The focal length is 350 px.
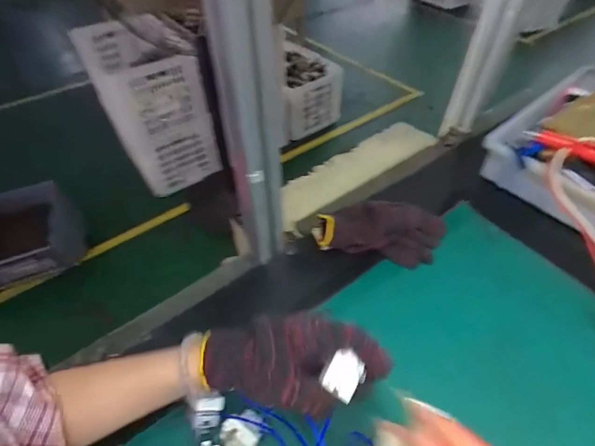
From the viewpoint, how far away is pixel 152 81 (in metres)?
1.41

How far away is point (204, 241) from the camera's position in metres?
1.66

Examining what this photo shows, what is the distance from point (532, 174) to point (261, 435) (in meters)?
0.52

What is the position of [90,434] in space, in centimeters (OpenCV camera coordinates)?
(-18.5, 19.0, 31.3)

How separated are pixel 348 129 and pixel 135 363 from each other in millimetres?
1850

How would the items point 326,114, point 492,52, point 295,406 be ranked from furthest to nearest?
point 326,114, point 492,52, point 295,406

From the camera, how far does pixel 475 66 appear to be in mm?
625

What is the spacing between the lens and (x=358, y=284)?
1.606ft

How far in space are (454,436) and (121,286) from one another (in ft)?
5.90

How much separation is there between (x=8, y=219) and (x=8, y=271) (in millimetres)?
321

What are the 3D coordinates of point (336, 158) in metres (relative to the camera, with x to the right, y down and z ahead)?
(0.078, -0.129, 0.699)

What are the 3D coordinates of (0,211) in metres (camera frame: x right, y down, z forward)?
(-1.260, -0.048, 1.486)

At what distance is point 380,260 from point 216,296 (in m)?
0.24

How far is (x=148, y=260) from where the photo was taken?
5.560ft

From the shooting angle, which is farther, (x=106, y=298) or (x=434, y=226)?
(x=106, y=298)

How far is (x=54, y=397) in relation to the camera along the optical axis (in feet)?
0.96

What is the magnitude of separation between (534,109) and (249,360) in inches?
26.84

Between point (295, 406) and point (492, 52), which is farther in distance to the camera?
point (492, 52)

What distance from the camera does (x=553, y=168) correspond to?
0.53 metres

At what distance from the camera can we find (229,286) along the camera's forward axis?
0.50 metres

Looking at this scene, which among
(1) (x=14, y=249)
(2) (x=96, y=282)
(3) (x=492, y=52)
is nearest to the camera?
(3) (x=492, y=52)

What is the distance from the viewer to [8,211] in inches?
57.37

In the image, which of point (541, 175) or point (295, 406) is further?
point (541, 175)
